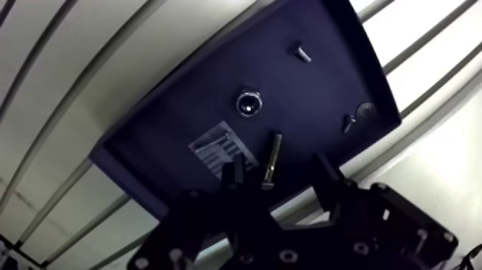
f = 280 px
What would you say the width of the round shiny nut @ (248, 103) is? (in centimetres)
1.8 centimetres
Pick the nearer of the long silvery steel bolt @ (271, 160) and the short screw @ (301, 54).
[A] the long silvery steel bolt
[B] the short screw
B
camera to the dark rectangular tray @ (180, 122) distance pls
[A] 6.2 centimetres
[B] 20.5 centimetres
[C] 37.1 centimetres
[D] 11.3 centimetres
B
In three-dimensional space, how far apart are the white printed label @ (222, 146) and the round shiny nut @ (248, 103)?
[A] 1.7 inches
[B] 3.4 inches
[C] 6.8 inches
A
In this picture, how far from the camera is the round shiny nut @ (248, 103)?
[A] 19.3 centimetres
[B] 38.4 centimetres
A
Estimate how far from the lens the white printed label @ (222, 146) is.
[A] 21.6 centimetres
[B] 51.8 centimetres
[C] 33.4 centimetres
A
